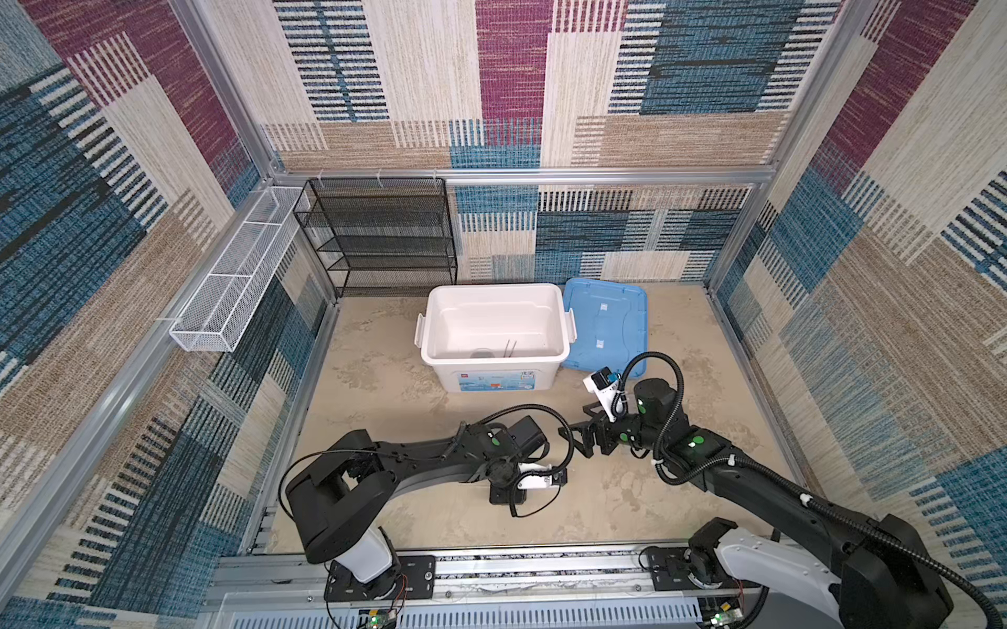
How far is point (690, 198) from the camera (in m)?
1.07
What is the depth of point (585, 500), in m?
0.83
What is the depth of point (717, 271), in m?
1.23
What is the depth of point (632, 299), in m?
1.20
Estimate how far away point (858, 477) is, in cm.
77.0
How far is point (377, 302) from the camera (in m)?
1.21
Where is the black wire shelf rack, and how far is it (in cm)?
(368, 234), 111.7 cm
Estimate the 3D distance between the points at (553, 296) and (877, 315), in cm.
61.9
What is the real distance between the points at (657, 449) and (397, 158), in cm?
83.9
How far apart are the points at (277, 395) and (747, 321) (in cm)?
125.8
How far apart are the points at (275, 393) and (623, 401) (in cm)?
80.6
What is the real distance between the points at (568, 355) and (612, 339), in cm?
28.8
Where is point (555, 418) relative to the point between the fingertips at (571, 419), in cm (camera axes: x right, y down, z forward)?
-4.5, -2.4, -9.2
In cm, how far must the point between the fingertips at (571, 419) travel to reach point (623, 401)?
13.0
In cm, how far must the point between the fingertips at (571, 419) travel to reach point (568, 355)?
14.0
